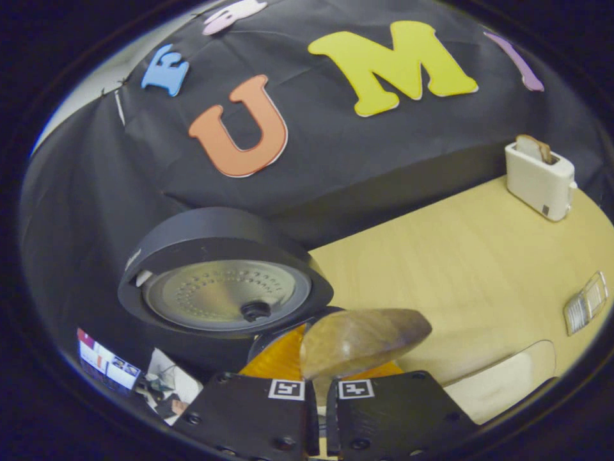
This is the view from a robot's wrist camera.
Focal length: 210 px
- How far away does the surface at <437, 266> sit from the point where this was shot (inches)?
- 16.2 inches
- How far away does the surface at <254, 141> sit from the point where this was shot (inches)?
- 21.4 inches
- How far away does the surface at <196, 288> sit from the point where this was shot (inches)?
- 7.4 inches
- How far away does the surface at <193, 151> sit from the point where this was shot (inches)?
- 22.7 inches
- How far away does the surface at <362, 169> sit from the point where this was shot (inches)?
- 21.0 inches
- How far away does the surface at <338, 263> sit from the point where this was shot (inches)?
- 24.0 inches
